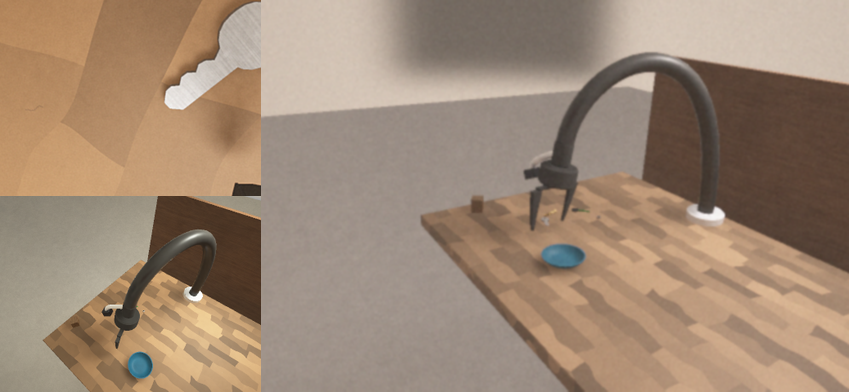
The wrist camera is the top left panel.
What's the depth of the key at [233, 50] in this frame?
A. 10.4 centimeters B. 4.9 centimeters
A
Estimate the real-world distance between the point at [72, 148] and the key at [233, 50].
A. 6.5 centimeters B. 26.7 centimeters C. 13.2 centimeters D. 53.9 centimeters
A
what depth is the point at [236, 145] at
A. 3.4 centimeters B. 6.3 centimeters C. 1.8 centimeters D. 11.8 centimeters
D
Find the depth of the point at [149, 150].
A. 12.1 centimeters B. 8.4 centimeters
A
